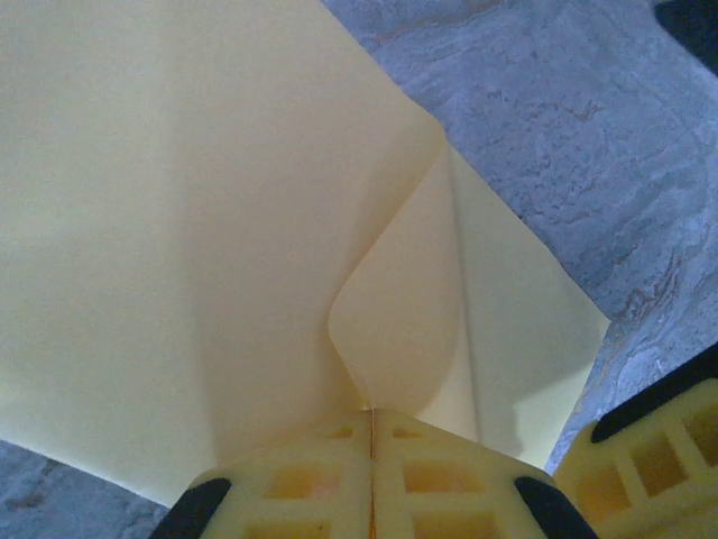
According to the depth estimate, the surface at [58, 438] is 0.07 metres from the camera.
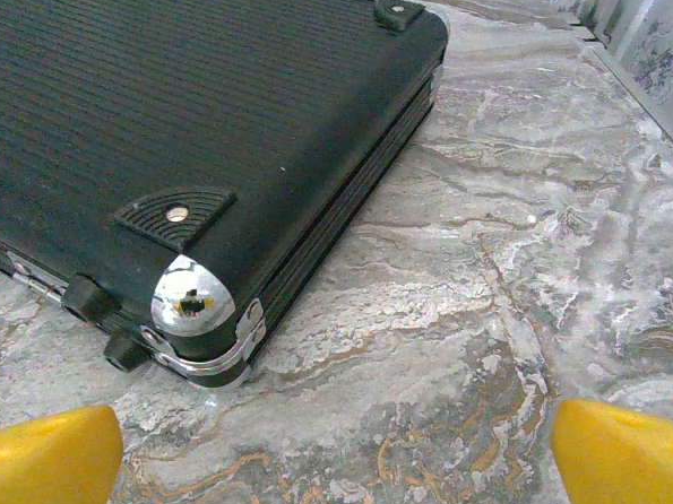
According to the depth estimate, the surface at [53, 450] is 0.07 metres from the camera.
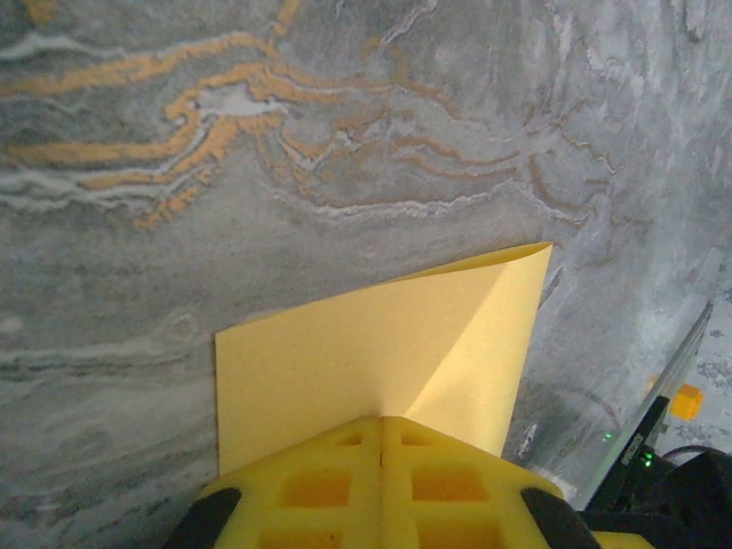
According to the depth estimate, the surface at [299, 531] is 0.06 metres from the camera.
